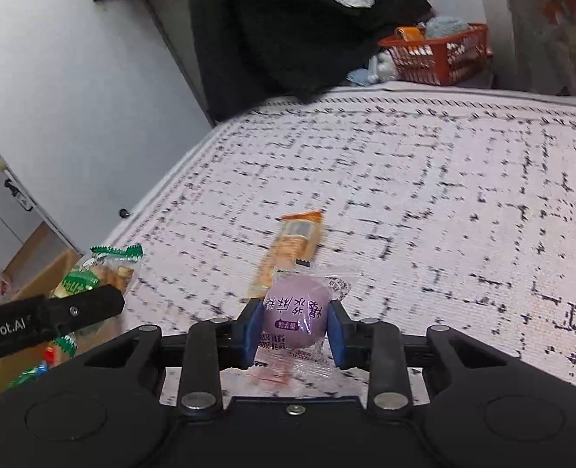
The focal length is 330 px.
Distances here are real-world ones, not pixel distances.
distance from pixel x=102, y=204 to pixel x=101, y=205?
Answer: 0.7 centimetres
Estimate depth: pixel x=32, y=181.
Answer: 100.4 centimetres
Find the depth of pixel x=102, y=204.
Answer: 127.6 centimetres
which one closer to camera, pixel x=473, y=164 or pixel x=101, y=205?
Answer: Pixel x=473, y=164
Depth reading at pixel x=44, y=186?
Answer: 104.8 centimetres
